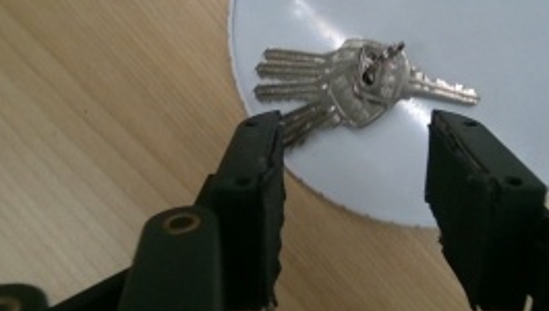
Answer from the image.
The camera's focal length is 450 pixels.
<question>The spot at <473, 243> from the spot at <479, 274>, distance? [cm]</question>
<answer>0.5 cm.</answer>
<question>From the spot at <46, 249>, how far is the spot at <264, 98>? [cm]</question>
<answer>12.2 cm.</answer>
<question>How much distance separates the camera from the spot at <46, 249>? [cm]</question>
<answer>21.8 cm.</answer>
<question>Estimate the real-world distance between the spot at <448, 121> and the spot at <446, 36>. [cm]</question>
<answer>10.6 cm.</answer>
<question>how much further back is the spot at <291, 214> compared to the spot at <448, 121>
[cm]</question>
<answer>10.5 cm.</answer>
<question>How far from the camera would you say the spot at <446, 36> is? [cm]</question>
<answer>18.4 cm.</answer>
